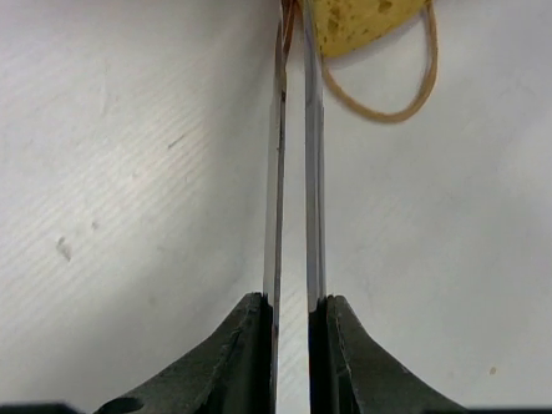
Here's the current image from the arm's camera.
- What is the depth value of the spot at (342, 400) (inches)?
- 3.2 in
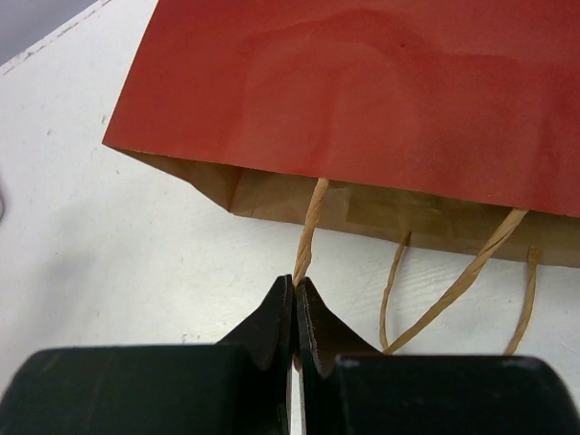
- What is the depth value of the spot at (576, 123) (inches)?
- 4.9 in
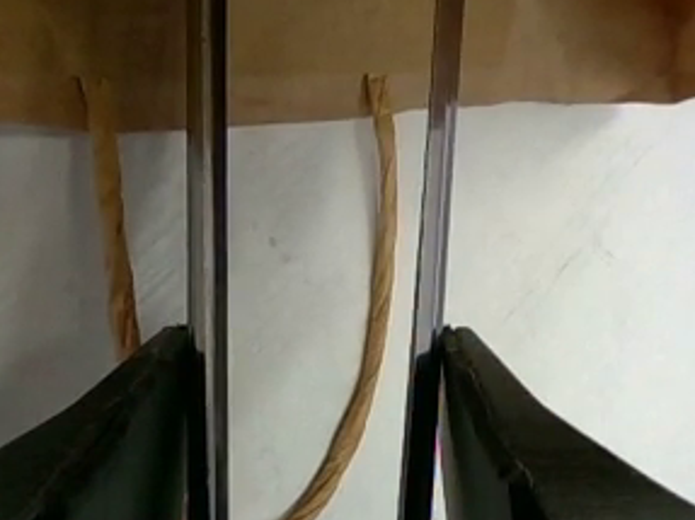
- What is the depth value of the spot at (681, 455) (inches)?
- 12.3 in
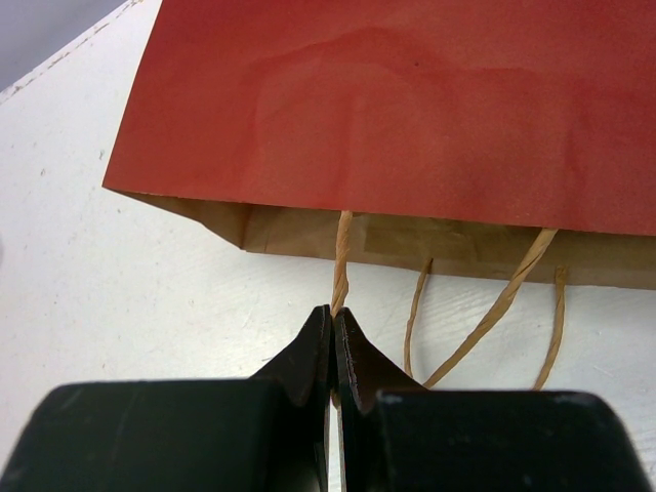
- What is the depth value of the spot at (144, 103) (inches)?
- 7.5 in
